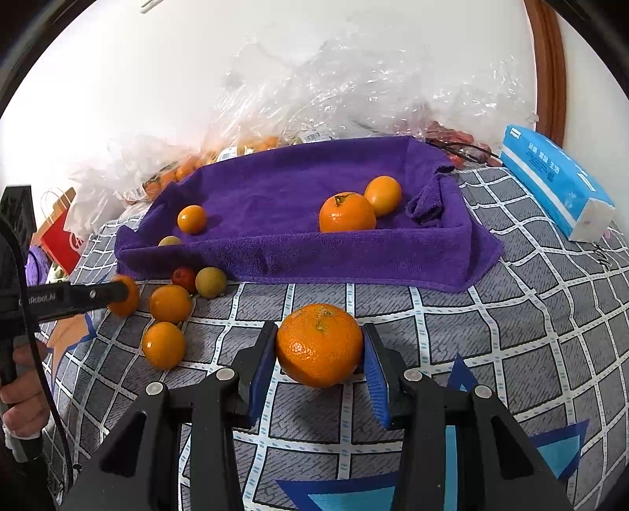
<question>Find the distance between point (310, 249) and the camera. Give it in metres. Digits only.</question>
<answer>0.155</answer>
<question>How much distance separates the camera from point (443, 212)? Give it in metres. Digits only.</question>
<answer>0.169</answer>
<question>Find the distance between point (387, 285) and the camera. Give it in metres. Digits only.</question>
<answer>0.155</answer>
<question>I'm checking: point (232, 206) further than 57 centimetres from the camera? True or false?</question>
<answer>False</answer>
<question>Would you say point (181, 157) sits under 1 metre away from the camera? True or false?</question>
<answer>True</answer>
